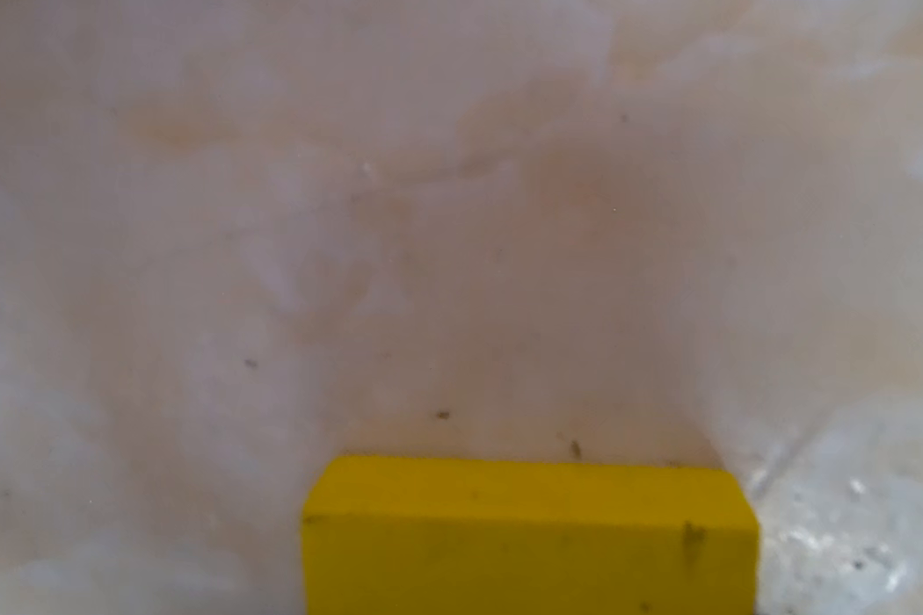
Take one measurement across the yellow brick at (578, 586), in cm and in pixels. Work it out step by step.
True span ≈ 6.0 cm
Edges: (305, 576), (755, 594)
Apparent span = √((755 − 305)² + (594 − 576)²) = 450 px
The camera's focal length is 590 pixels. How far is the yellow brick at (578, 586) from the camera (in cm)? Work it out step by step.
Depth = focal length × true span / apparent span = 590 × 6.0 / 450 = 7.9 cm
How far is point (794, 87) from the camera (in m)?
0.076
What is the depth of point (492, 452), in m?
0.090
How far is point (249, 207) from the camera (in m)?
0.082
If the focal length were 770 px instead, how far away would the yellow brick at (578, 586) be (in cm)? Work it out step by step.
Depth = focal length × true span / apparent span = 770 × 6.0 / 450 = 10.3 cm
